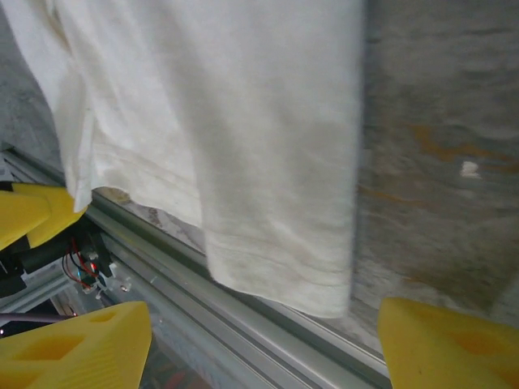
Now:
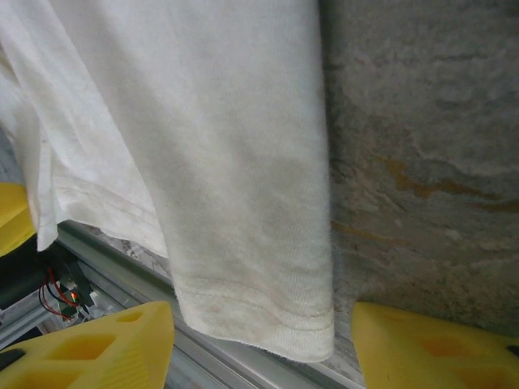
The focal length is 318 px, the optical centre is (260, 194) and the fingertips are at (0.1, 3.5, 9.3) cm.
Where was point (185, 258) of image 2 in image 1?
[218, 216]
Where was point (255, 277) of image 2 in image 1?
[281, 236]
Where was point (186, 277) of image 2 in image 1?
[217, 233]
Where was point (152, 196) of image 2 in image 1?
[193, 157]
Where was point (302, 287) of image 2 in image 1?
[325, 243]
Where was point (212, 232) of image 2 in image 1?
[245, 193]
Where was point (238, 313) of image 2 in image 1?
[263, 269]
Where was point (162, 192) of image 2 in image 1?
[203, 153]
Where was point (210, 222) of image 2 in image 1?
[244, 184]
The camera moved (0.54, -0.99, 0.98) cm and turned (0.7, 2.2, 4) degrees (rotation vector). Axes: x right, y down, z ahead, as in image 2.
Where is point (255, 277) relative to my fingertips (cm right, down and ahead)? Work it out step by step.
Same point in image 1: (281, 236)
Lens distortion: small
Corrected for the turn = (281, 236) rotated by (-0.7, -2.2, -4) degrees = (272, 239)
Shift in y = 239 - 277 = -38 px
Pixels from centre = 239 - 194 = 45 px
Depth = (focal length * move down - pixels from centre * move ahead) / shift = (318 * (-0.99) - 45 * 0.98) / (-38) = (-314.82 - 44.1) / (-38) = -358.92 / (-38) = 9.4 cm
Right of the camera = (x - centre x) * depth / focal length = (255 - 260) * 9.4 / 318 = -0.1 cm
Down from the camera = (y - centre y) * depth / focal length = (277 - 194) * 9.4 / 318 = 2.5 cm
From the fingertips = (right, down, depth) - fingertips = (-0.1, 2.5, 9.4) - (0.1, 3.5, 9.3) = (-0.2, -1.0, 0.1) cm
Between the fingers? maybe
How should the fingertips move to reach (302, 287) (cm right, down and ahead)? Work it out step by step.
Same point in image 1: (325, 243)
Lens distortion: small
Corrected for the turn = (325, 243) rotated by (-0.7, -2.2, -4) degrees = (316, 242)
Shift in y = 242 - 287 = -45 px
Pixels from centre = 242 - 194 = 48 px
Depth = (focal length * move down - pixels from centre * move ahead) / shift = (318 * (-0.99) - 48 * 0.98) / (-45) = (-314.82 - 47.04) / (-45) = -361.86 / (-45) = 8.0 cm
Right of the camera = (x - centre x) * depth / focal length = (302 - 260) * 8.0 / 318 = 1.1 cm
Down from the camera = (y - centre y) * depth / focal length = (287 - 194) * 8.0 / 318 = 2.3 cm
From the fingertips = (right, down, depth) - fingertips = (1.1, 2.3, 8.0) - (0.1, 3.5, 9.3) = (1.0, -1.2, -1.3) cm
Between the fingers? maybe
